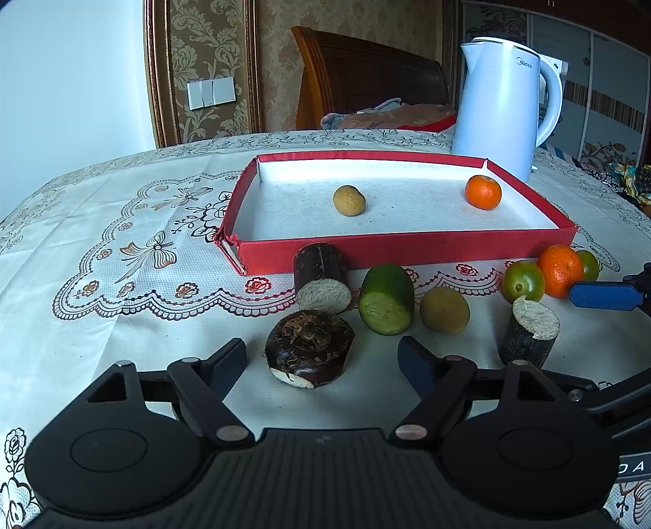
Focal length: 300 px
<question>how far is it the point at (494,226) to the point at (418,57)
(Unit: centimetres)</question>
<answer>213.5cm.</answer>
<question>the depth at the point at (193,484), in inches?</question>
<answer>1.7in.</answer>
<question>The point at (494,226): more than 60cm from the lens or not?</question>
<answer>No.</answer>
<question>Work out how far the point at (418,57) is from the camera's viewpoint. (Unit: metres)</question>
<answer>1.720m.</answer>
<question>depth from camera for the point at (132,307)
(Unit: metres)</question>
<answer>0.183m.</answer>
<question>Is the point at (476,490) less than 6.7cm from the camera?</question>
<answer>Yes.</answer>
